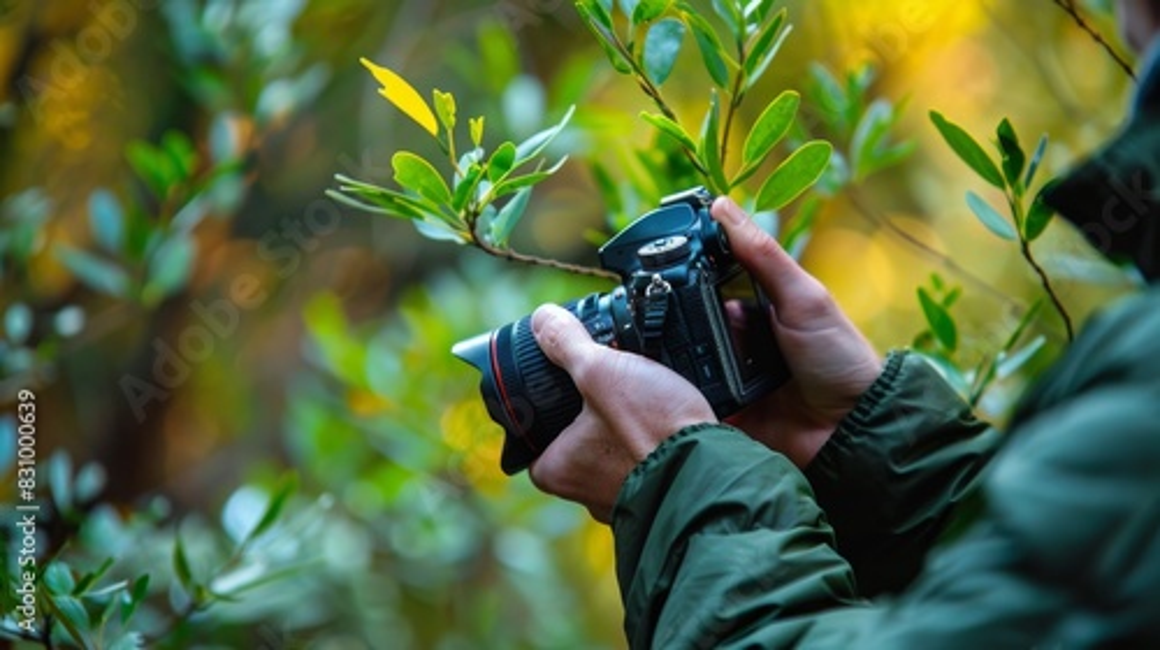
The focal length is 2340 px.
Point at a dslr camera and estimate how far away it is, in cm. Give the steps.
Position in the image: (646, 321)
Opposite edges: (486, 402), (750, 277)
Span in the image = √((750 - 486)² + (402 - 277)²) = 292 px
Actual span ≈ 15.8 cm
Depth = focal length × actual span / span in the image = 2340 × 15.8 / 292 = 126.6 cm
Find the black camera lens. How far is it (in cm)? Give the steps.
Position in the image: (537, 377)
Opposite edges: (499, 465), (618, 289)
Span in the image = √((618 - 499)² + (465 - 289)²) = 212 px
Actual span ≈ 11.6 cm
Depth = focal length × actual span / span in the image = 2340 × 11.6 / 212 = 128.0 cm
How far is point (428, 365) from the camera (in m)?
1.87
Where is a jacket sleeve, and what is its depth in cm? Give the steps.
Position in the image: (899, 472)
Opposite edges: (859, 590), (933, 370)
Span in the image = √((933 - 859)² + (590 - 370)²) = 232 px
Actual span ≈ 12.6 cm
Depth = focal length × actual span / span in the image = 2340 × 12.6 / 232 = 127.1 cm
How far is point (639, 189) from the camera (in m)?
1.42
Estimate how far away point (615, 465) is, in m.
1.22
